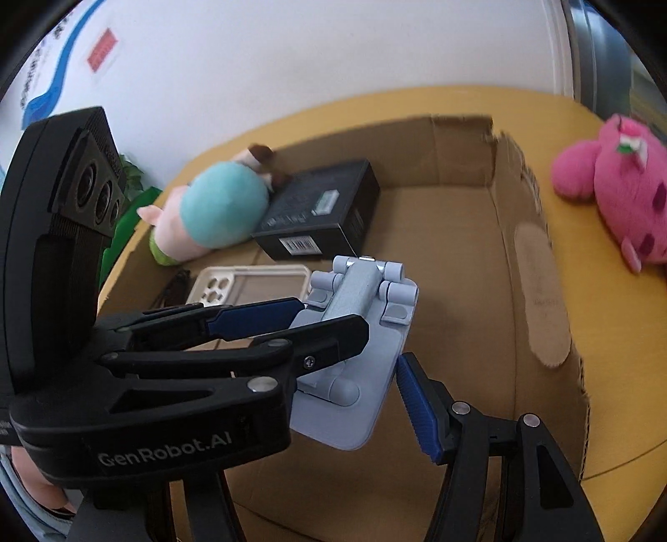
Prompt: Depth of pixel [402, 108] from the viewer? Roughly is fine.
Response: approximately 41 centimeters

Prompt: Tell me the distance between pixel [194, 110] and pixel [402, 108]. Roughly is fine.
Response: approximately 69 centimeters

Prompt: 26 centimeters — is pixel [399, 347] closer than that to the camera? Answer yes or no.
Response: yes

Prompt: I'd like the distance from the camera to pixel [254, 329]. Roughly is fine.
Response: approximately 14 centimeters

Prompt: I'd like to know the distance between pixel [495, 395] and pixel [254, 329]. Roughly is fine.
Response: approximately 15 centimeters

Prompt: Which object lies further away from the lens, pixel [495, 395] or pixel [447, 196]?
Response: pixel [447, 196]

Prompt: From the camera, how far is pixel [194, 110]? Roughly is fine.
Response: approximately 61 centimeters

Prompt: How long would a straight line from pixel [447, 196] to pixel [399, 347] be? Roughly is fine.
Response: approximately 18 centimeters

